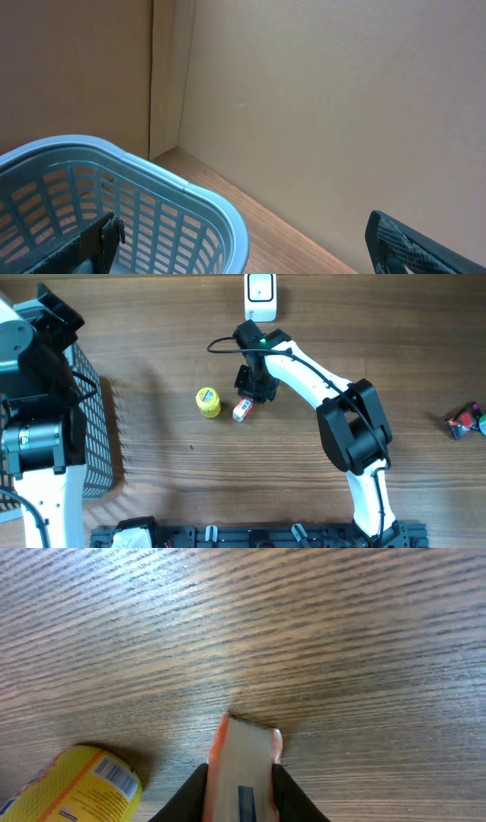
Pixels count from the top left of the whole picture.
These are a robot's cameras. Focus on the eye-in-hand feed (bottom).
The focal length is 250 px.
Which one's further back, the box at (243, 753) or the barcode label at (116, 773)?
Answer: As for the box at (243, 753) and the barcode label at (116, 773), the farther away is the barcode label.
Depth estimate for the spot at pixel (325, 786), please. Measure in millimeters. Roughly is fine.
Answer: The distance between the camera and the spot at pixel (325, 786) comes out to 122mm.
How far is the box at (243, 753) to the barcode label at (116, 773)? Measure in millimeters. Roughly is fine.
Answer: In the real scene, the box at (243, 753) and the barcode label at (116, 773) are separated by 83mm, point to point.
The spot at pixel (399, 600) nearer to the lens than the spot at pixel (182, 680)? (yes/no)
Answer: yes
